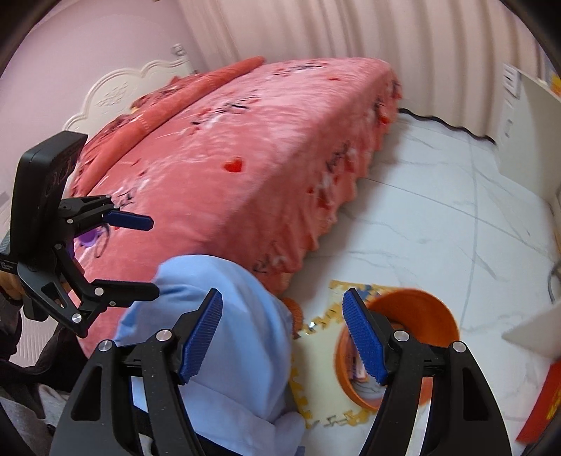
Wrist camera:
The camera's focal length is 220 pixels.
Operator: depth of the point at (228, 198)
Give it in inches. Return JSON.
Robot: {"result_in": 15.2}
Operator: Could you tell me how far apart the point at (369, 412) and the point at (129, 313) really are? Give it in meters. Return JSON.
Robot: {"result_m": 0.611}
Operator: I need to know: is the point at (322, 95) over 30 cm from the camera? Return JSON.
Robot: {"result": true}
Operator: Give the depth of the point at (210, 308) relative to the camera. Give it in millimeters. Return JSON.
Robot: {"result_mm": 100}
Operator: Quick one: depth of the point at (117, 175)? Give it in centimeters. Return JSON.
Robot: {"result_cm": 68.6}
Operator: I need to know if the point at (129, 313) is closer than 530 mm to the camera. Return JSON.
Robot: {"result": true}
